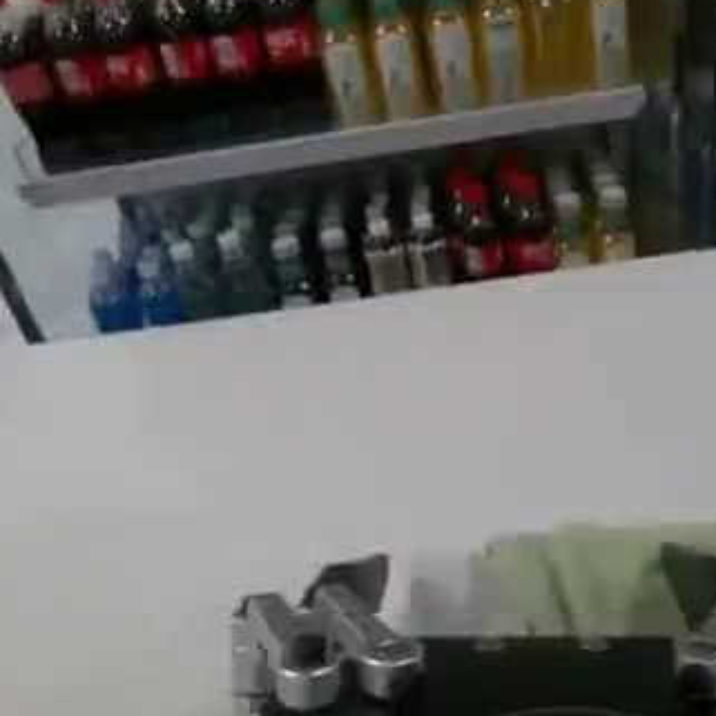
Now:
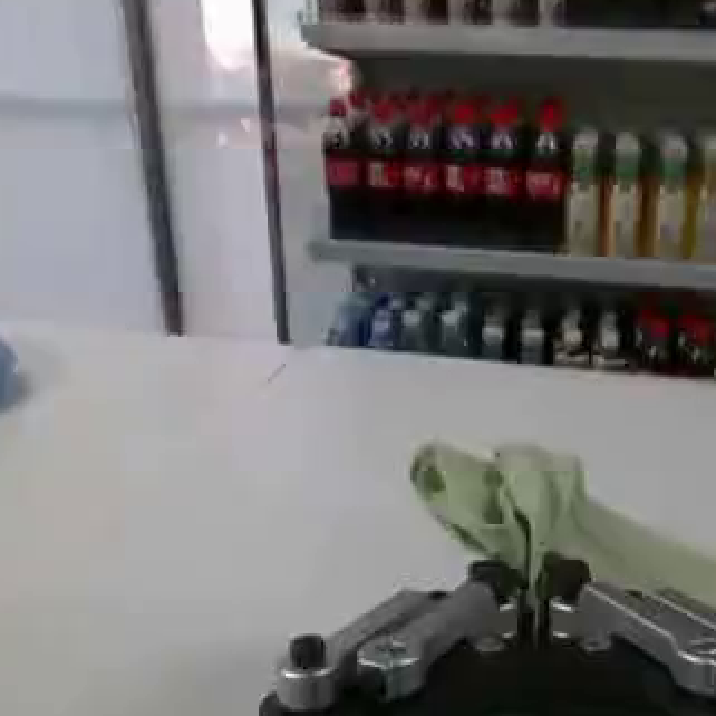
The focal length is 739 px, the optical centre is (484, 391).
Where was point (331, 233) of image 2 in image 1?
[43, 168]
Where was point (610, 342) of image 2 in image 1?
[423, 224]
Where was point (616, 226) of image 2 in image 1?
[392, 79]
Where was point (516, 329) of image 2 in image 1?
[313, 233]
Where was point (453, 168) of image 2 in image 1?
[168, 47]
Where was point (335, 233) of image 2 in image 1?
[48, 167]
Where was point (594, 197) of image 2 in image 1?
[356, 47]
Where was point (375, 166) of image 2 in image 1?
[66, 66]
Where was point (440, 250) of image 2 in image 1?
[184, 159]
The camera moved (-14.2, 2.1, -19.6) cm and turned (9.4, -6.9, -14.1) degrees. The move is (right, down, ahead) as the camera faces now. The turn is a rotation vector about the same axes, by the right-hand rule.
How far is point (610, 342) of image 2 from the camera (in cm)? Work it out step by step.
Match in image 1: (423, 224)
Lens distortion: small
With the camera's turn undone = (423, 224) rotated by (-9.4, 6.9, 14.1) degrees = (539, 348)
Disparity in x = 539 - 610 = -71 px
Pixels from centre = 539 - 484 = 55 px
Depth = (focal length * move right - pixels from centre * move ahead) / disparity = (739 * (-14.2) - 55 * (-19.6)) / (-71) = (-10493.8 - (-1078)) / (-71) = -9415.8 / (-71) = 132.6 cm
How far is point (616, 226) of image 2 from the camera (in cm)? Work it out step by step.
Match in image 1: (392, 79)
Lens distortion: small
With the camera's turn undone = (392, 79) rotated by (-9.4, 6.9, 14.1) degrees = (543, 212)
Disparity in x = 543 - 616 = -73 px
Pixels from centre = 543 - 484 = 59 px
Depth = (focal length * move right - pixels from centre * move ahead) / disparity = (739 * (-14.2) - 59 * (-19.6)) / (-73) = (-10493.8 - (-1156.4)) / (-73) = -9337.4 / (-73) = 127.9 cm
